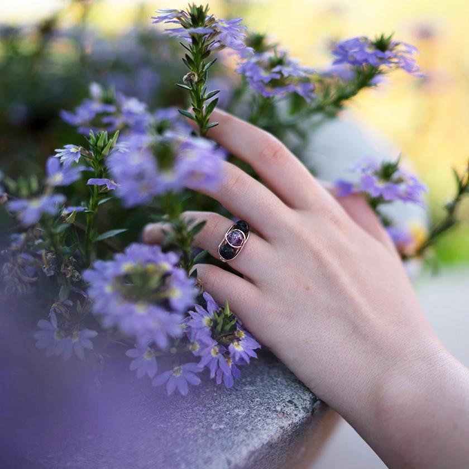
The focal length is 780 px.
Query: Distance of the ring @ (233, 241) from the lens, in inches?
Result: 14.7 inches.
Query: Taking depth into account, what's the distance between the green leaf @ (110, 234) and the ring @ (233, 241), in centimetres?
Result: 6.1 centimetres.
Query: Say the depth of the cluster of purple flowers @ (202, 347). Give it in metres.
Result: 0.343 metres.
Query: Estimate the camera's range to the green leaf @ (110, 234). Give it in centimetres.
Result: 34.5 centimetres.
